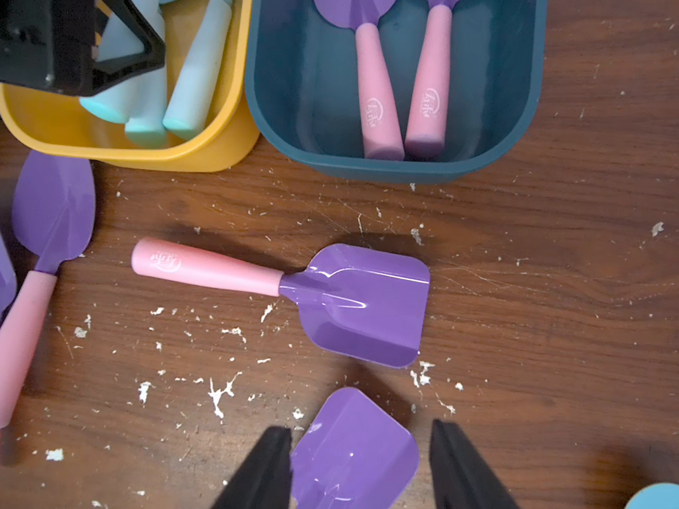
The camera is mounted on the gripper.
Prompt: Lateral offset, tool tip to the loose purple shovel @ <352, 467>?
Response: 4mm right

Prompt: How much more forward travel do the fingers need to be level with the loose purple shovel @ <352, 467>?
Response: 84mm

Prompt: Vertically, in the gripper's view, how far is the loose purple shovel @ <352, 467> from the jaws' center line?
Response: 138mm down

